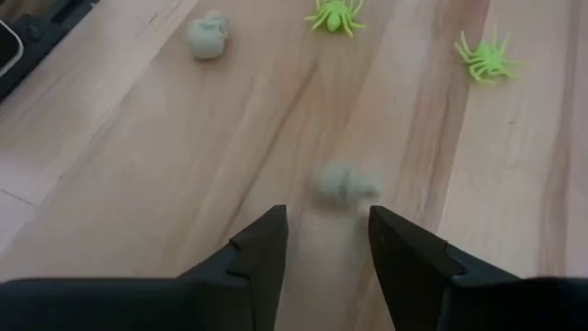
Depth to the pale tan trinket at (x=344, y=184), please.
Roughly 0.122 meters.
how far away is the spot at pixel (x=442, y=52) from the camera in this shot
Roughly 0.149 meters.
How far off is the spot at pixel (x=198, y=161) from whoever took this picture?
Roughly 0.122 meters.
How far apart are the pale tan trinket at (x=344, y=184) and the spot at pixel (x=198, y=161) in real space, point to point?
Roughly 0.060 meters.
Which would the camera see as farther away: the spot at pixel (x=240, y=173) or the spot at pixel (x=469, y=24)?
The spot at pixel (x=469, y=24).
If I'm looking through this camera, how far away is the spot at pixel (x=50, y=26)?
Roughly 0.139 meters.
